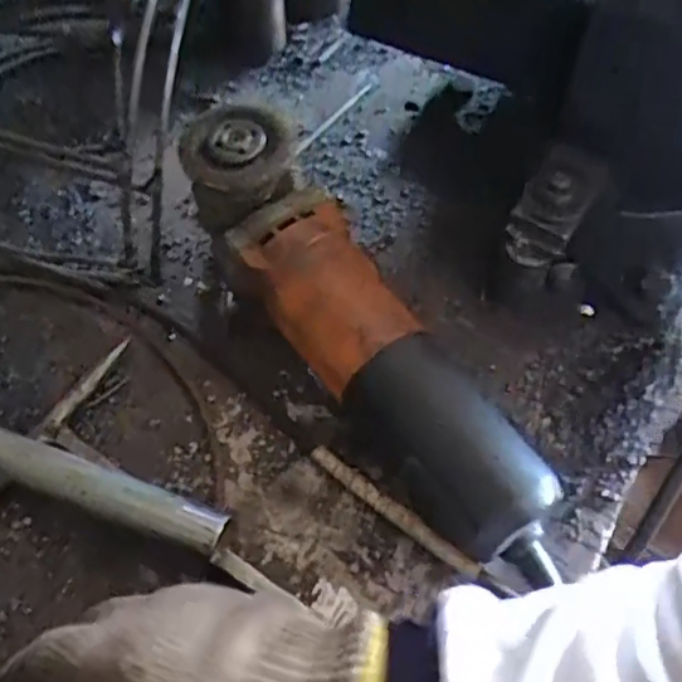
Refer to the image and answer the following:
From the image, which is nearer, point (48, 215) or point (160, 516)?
point (160, 516)

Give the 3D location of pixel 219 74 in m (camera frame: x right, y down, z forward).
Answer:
(-0.089, -0.195, 0.535)

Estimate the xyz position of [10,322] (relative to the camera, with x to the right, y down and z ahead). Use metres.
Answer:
(-0.198, -0.011, 0.437)

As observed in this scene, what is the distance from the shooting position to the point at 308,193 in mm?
391

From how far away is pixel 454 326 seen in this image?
44.4cm

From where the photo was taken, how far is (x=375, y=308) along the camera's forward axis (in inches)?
14.57

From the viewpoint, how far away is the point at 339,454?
0.395 meters

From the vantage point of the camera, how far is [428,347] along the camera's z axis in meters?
0.364

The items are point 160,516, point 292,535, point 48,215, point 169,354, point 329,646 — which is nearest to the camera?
point 329,646

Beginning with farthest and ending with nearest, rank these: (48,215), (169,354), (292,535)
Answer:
(48,215) → (169,354) → (292,535)

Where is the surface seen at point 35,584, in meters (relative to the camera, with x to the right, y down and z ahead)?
(-0.152, 0.122, 0.363)

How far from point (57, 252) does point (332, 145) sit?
0.649ft

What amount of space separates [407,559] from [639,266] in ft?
0.754

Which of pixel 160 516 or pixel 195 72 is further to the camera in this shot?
pixel 195 72

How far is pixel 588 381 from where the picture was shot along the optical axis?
41.2 cm

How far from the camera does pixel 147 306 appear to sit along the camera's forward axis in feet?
1.435

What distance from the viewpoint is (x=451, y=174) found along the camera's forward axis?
1.629 feet

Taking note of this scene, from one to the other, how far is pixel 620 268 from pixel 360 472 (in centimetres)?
20.5

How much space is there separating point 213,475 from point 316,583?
8.0 cm

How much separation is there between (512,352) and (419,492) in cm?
11.5

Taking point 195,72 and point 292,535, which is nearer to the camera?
point 292,535

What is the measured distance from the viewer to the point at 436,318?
445mm

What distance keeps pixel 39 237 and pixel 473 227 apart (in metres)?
0.280
